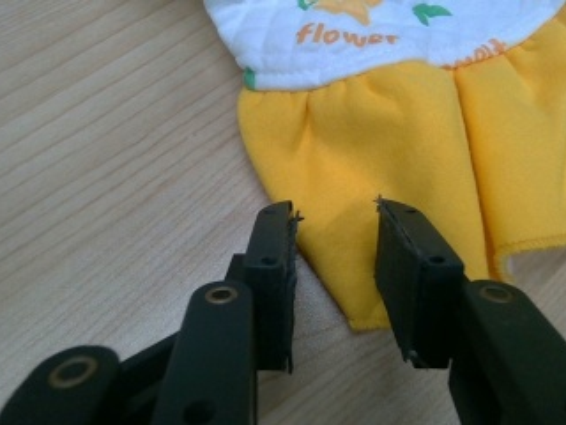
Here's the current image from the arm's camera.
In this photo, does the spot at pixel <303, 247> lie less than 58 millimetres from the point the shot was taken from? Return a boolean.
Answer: False
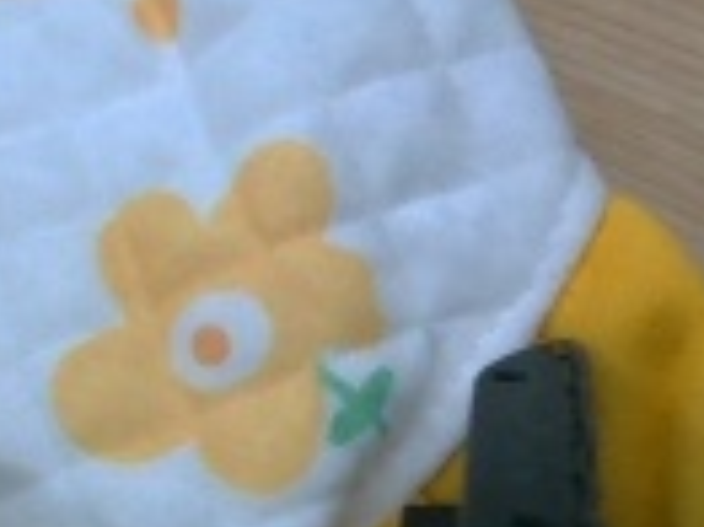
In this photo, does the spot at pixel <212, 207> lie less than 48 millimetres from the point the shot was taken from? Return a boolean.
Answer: False
